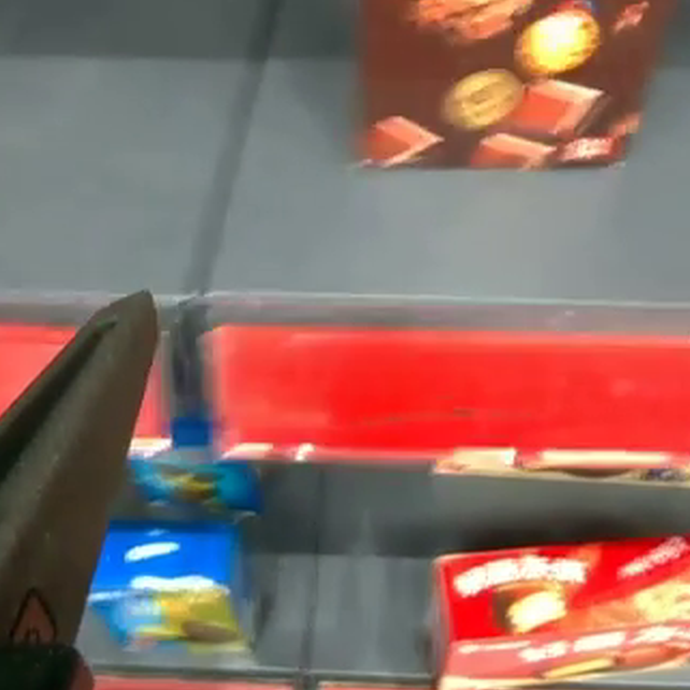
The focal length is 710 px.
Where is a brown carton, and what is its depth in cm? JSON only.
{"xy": [514, 50], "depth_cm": 20.9}
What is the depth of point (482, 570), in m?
0.461
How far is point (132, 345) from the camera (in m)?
0.109
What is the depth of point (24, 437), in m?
0.086
